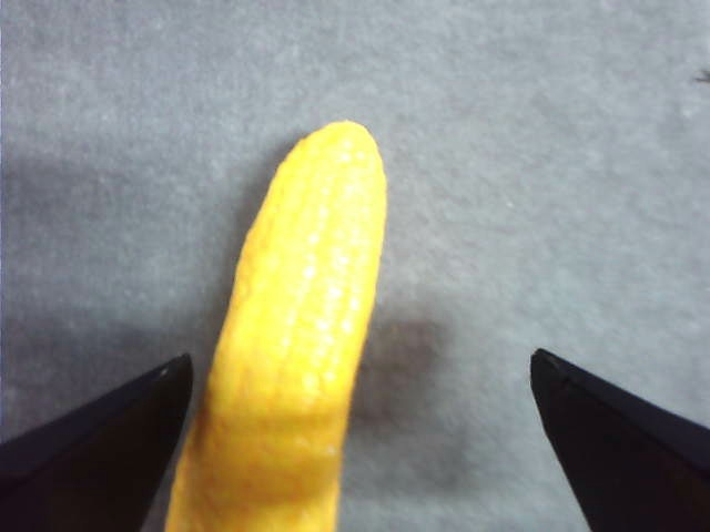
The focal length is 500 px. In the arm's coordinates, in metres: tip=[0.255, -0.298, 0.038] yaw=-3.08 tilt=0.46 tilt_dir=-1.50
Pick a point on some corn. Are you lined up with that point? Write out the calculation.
Corn: pixel (301, 345)
Going straight down, the gripper lands at: (363, 368)
Error right in the picture ≈ -0.016 m
Error up in the picture ≈ 0.007 m
Picture right, in the arm's axes = (cos(yaw), sin(yaw)) = (cos(-3.08), sin(-3.08)) = (-0.998, -0.062)
Picture up, in the arm's axes = (-sin(yaw), cos(yaw)) = (0.062, -0.998)
Move = error right × picture right + error up × picture up = -0.016 × (-0.998, -0.062) + 0.007 × (0.062, -0.998) = (0.016, -0.006) m
New position = tip + move = (0.255, -0.298) + (0.016, -0.006) = (0.271, -0.304) m
Distance to move = √(0.016² + (-0.006)²) = 0.017 m
Lined up (within 0.02 m)? 0.017 < 0.02, so yes
